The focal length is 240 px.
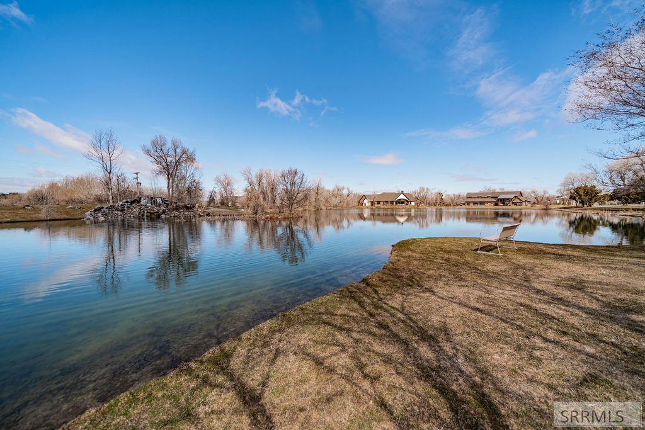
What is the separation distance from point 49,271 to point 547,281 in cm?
1890

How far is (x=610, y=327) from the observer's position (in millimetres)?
4461

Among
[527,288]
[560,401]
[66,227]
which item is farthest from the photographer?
[66,227]

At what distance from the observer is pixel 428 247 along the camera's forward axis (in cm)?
1367

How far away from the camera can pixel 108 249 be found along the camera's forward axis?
567 inches

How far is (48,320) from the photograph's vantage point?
6.20m

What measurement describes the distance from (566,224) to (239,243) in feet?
129

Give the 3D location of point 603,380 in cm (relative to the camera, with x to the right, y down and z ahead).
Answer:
(375, 222, 314)

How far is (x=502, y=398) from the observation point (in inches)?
115

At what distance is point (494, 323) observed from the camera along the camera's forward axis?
4.79m

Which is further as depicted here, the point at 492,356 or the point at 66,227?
the point at 66,227

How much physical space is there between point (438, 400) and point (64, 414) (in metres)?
5.14

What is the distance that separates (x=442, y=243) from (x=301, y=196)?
4685 cm

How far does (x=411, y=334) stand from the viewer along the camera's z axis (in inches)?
176

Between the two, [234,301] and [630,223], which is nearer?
[234,301]

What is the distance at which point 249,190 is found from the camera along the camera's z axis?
67938mm

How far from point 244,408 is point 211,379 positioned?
86cm

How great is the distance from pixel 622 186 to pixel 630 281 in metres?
5.03

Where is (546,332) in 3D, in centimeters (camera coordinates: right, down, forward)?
(416, 219, 437)

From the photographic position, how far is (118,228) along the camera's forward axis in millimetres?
24938

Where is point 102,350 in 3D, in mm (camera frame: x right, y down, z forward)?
(-4574, 2835, 4898)

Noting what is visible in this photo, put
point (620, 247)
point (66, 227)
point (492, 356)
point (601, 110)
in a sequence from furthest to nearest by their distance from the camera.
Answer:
point (66, 227) → point (620, 247) → point (601, 110) → point (492, 356)
